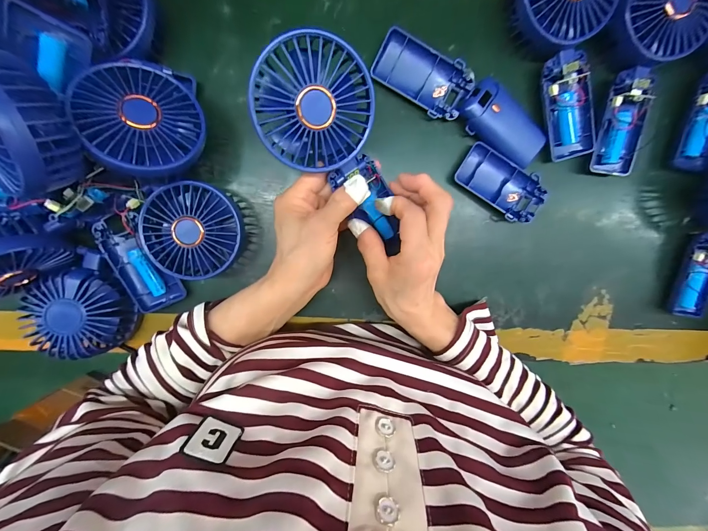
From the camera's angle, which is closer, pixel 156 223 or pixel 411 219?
pixel 411 219

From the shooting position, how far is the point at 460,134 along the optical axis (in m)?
0.302

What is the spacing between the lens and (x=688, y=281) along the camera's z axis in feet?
1.084

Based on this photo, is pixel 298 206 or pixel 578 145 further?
pixel 578 145

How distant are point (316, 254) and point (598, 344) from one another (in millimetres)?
356

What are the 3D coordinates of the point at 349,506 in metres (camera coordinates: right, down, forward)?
(-0.002, 0.119, 0.147)

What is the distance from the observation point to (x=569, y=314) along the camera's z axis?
1.126 feet

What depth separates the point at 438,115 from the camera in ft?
0.950

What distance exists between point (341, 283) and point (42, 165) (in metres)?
0.240

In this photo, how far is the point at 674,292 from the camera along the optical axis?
13.35 inches

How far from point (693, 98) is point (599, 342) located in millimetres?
271

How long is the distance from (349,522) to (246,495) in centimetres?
5.1

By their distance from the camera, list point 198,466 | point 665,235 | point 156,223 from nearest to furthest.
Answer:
point 198,466 < point 156,223 < point 665,235

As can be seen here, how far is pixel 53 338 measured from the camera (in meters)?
0.261

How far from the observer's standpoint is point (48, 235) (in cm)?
25.3

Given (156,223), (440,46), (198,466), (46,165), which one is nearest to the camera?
(198,466)

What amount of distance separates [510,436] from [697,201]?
34.2 centimetres

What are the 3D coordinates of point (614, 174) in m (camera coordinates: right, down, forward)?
(0.272, -0.095, 0.311)

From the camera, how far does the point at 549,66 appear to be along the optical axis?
281 mm

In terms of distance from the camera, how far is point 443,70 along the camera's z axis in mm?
287

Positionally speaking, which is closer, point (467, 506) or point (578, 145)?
point (467, 506)

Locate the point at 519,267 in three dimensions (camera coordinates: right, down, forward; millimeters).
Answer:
(185, 2, 334)

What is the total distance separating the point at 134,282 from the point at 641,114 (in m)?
0.531
